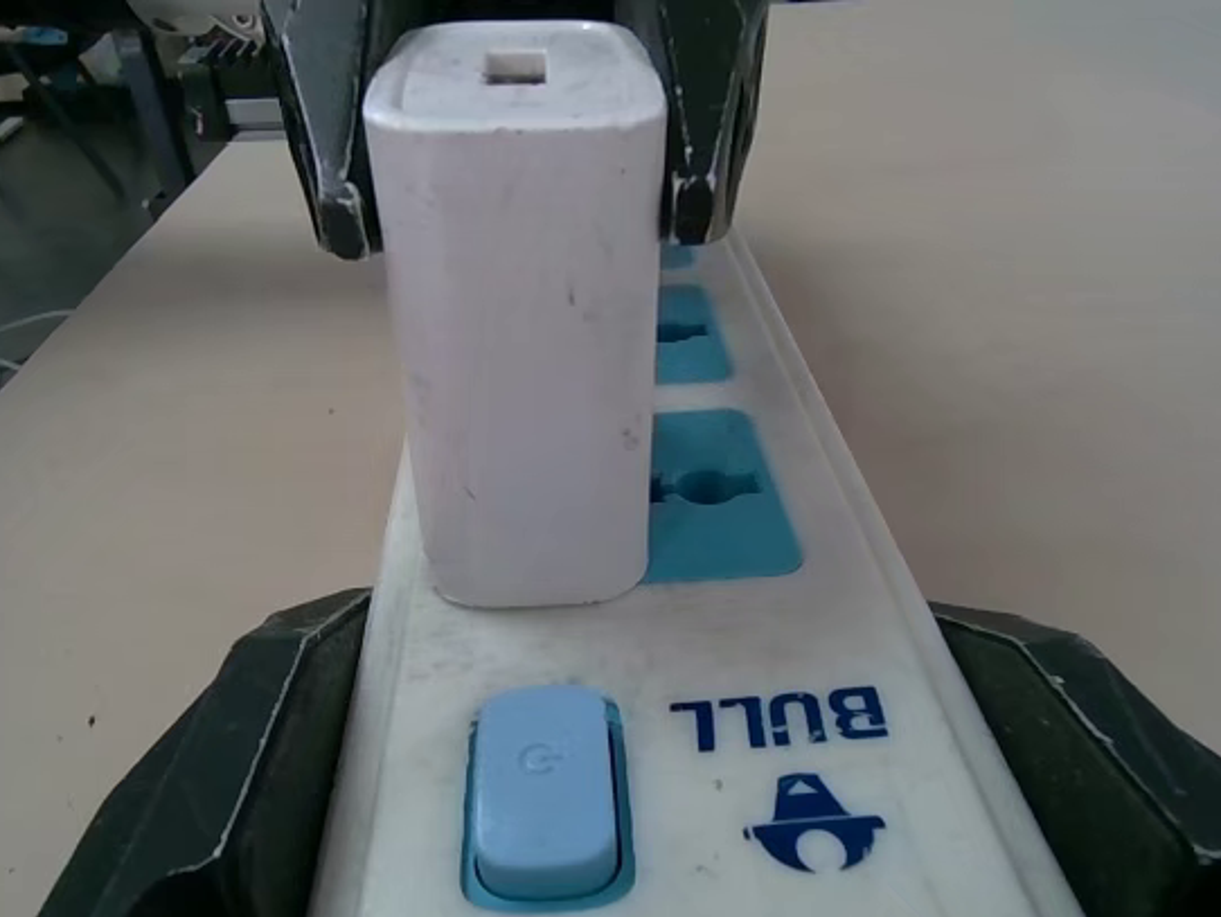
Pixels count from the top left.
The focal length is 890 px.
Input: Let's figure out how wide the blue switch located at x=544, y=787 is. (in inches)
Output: 0.4 in.
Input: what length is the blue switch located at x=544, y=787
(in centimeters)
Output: 1.7 cm.
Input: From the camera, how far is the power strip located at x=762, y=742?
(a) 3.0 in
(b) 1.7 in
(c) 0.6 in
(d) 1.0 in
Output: (a)
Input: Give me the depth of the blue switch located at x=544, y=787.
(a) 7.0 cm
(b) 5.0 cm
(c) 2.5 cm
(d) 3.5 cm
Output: (a)
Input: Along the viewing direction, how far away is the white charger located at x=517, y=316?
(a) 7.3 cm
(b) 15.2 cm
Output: (a)
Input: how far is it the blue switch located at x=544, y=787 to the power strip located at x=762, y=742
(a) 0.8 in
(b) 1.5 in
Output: (a)
